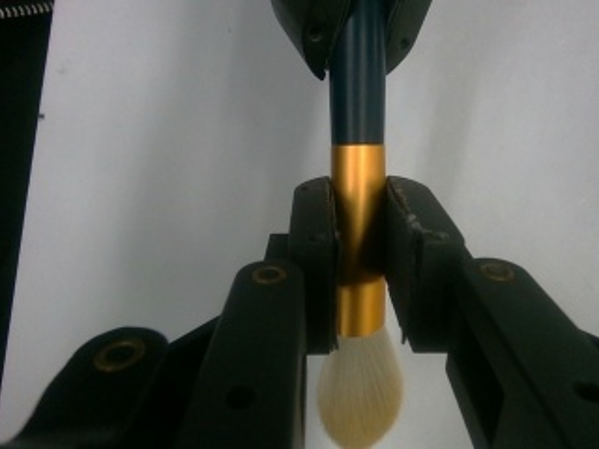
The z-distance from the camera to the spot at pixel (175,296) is 17 cm.
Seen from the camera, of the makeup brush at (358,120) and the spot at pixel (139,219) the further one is the spot at pixel (139,219).
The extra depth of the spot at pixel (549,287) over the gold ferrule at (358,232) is 7 cm.
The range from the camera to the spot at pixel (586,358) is 5 cm.
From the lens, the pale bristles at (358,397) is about 10 cm away.
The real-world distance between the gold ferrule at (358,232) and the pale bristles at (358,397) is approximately 4 cm.
